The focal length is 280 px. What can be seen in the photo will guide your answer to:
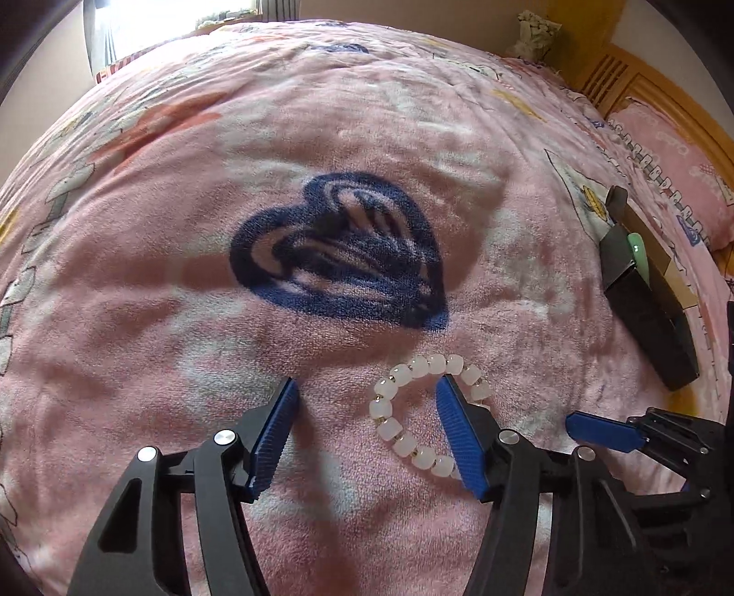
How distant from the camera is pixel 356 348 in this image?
133 millimetres

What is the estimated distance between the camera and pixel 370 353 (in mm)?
133

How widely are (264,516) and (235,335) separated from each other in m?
0.083

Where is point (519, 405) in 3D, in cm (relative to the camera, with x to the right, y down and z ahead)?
(8.4, 4.9, 13.3)

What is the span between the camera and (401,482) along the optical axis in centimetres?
10.5

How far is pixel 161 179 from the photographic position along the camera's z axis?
14.7 cm

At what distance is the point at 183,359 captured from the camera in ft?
0.367

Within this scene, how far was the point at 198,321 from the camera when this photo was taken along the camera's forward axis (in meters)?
0.122

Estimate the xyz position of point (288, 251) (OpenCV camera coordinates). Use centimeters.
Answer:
(-4.1, -3.4, 14.4)

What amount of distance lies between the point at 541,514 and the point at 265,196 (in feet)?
0.808

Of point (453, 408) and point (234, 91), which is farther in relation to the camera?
point (234, 91)

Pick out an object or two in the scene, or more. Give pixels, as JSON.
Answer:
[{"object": "bracelet", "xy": [426, 407]}]

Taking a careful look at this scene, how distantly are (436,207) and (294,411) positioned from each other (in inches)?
5.88

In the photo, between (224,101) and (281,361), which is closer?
(281,361)

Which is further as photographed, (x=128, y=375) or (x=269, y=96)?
(x=269, y=96)

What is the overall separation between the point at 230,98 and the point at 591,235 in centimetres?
40.4

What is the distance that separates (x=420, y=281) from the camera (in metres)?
0.154

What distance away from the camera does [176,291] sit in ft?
0.410
